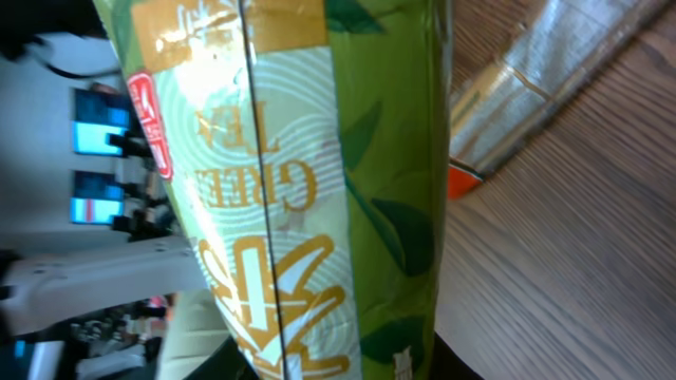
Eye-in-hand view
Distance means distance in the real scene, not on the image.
point (575, 215)–point (97, 264) distance = 16.9 inches.
less depth (point (650, 348) vs point (267, 352)) = Point (267, 352).
point (602, 177) camera range = 9.4 inches.
sensor-to-point (474, 137) distance = 10.5 inches.
point (97, 264) z-depth = 13.4 inches.
point (575, 215) depth estimate = 9.9 inches.
